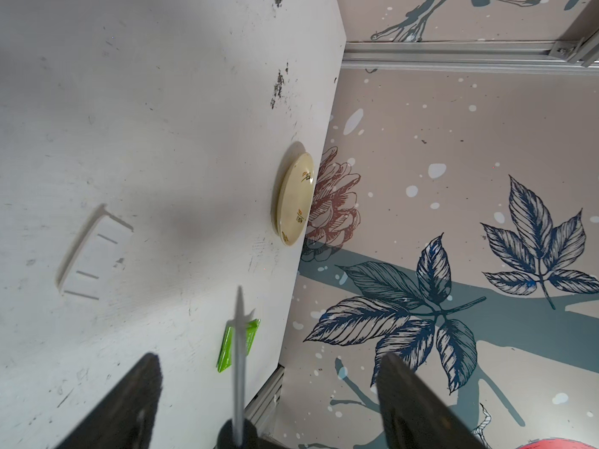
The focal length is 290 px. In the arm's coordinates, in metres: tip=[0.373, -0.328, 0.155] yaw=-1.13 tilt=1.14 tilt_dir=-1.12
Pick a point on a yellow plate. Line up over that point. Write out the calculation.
Yellow plate: pixel (293, 211)
Where the gripper would land: (17, 256)
Offset right in the picture ≈ 0.380 m
Offset up in the picture ≈ -0.156 m, ignoring height (the point only appears above the landing spot because of the viewpoint)
Picture right, in the arm's axes = (cos(yaw), sin(yaw)) = (cos(-1.13), sin(-1.13)) = (0.427, -0.904)
Picture up, in the arm's axes = (-sin(yaw), cos(yaw)) = (0.904, 0.427)
Move = offset right × picture right + offset up × picture up = 0.380 × (0.427, -0.904) + (-0.156) × (0.904, 0.427) = (0.021, -0.410) m
New position = tip + move = (0.373, -0.328) + (0.021, -0.410) = (0.394, -0.738) m
Length of the move = √(0.021² + (-0.410)²) = 0.411 m
Lined up before moving (within 0.02 m)? 0.411 ≥ 0.02, so no
